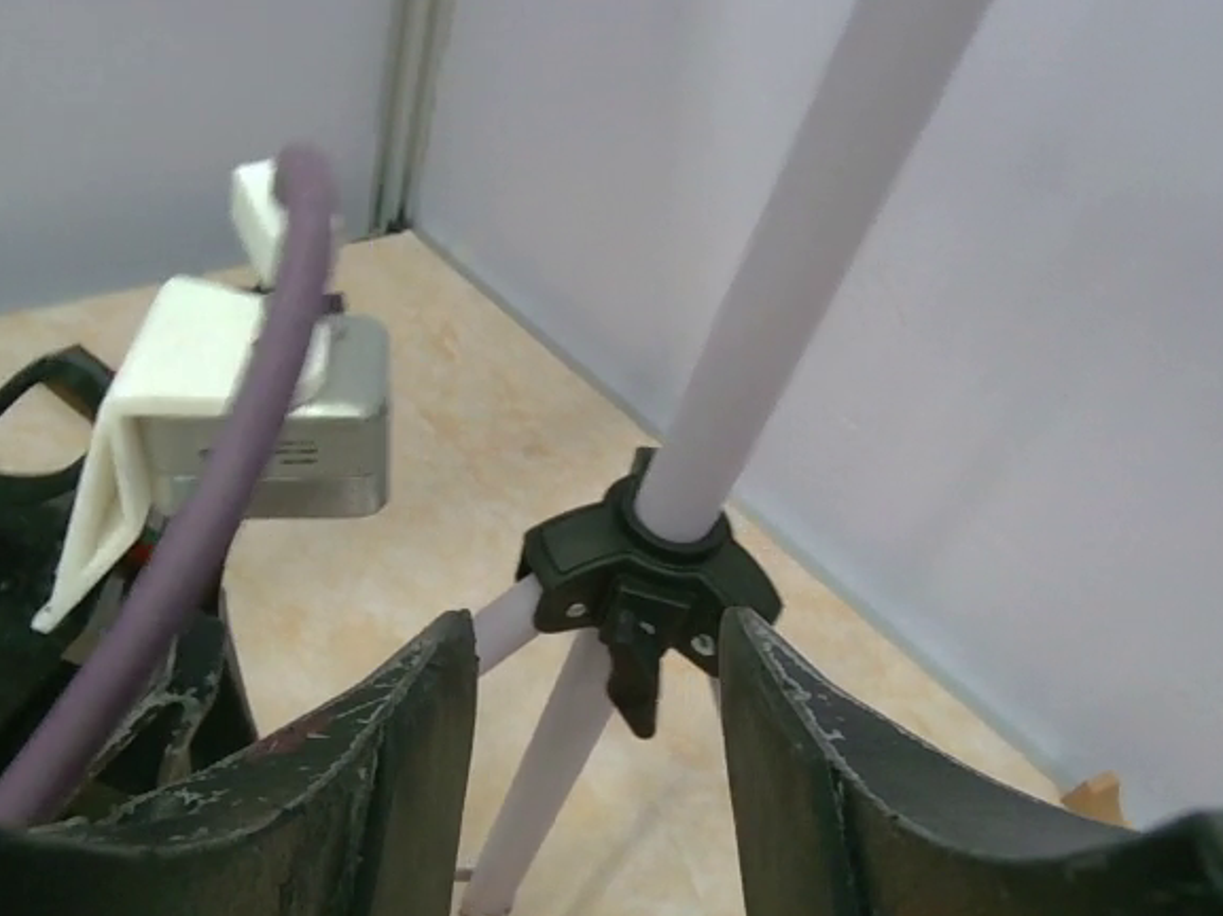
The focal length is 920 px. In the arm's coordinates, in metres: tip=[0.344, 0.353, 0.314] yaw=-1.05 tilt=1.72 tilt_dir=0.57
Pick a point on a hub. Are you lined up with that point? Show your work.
Hub: pixel (649, 573)
Spot straight below the gripper: below the picture
Error right in the picture ≈ 0.019 m
Error up in the picture ≈ 0.048 m
Picture right, in the arm's axes = (cos(yaw), sin(yaw)) = (cos(-1.05), sin(-1.05)) = (0.498, -0.867)
Picture up, in the arm's axes = (-sin(yaw), cos(yaw)) = (0.867, 0.498)
Move = error right × picture right + error up × picture up = 0.019 × (0.498, -0.867) + 0.048 × (0.867, 0.498) = (0.051, 0.007) m
New position = tip + move = (0.344, 0.353) + (0.051, 0.007) = (0.395, 0.360) m
Length of the move = √(0.051² + 0.007²) = 0.051 m
Lined up (within 0.02 m)? 0.051 ≥ 0.02, so no
